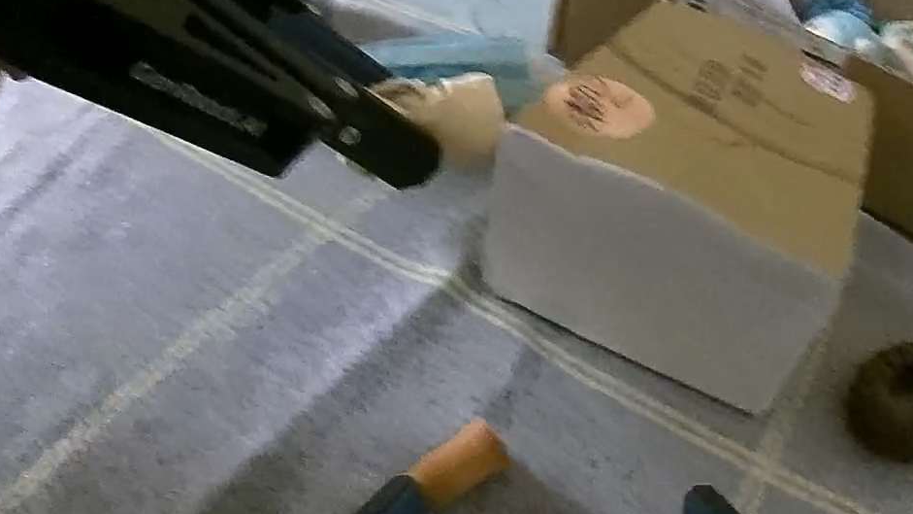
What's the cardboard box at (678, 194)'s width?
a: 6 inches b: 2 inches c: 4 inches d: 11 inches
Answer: c
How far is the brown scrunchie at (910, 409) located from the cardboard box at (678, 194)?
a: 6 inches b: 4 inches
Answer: b
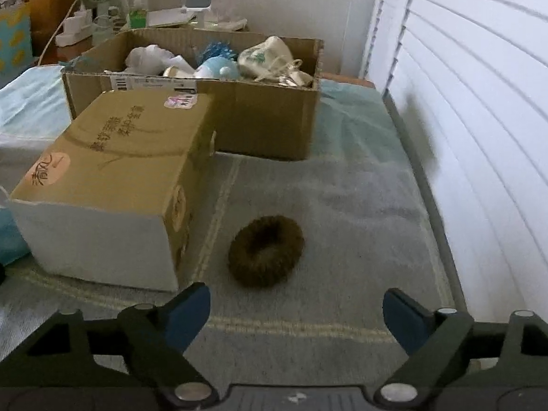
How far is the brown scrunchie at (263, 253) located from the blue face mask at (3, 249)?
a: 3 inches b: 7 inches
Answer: b
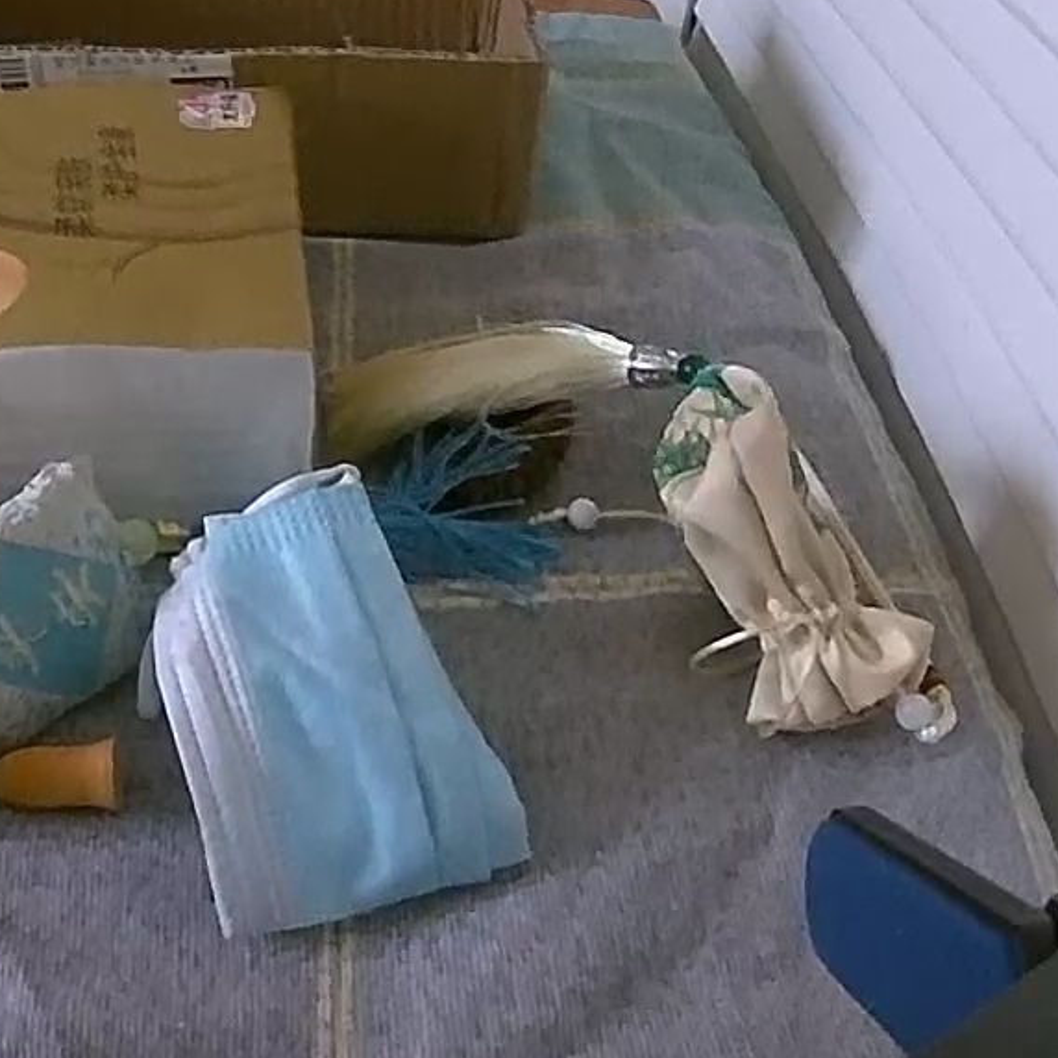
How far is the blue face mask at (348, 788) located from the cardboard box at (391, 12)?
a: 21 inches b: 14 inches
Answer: b
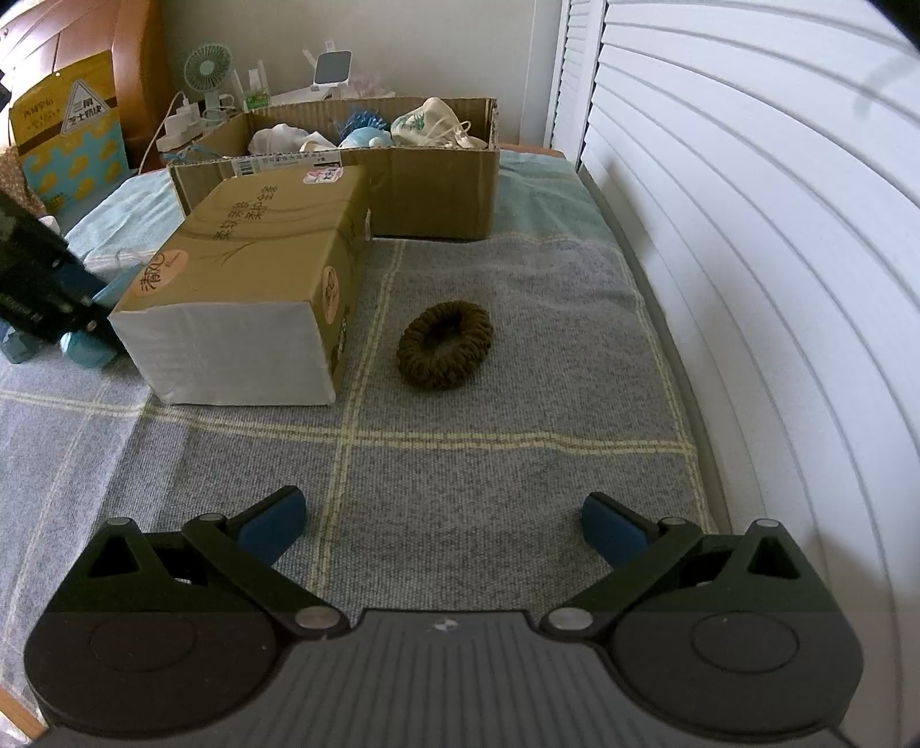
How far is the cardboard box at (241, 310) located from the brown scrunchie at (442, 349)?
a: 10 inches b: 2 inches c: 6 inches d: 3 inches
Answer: d
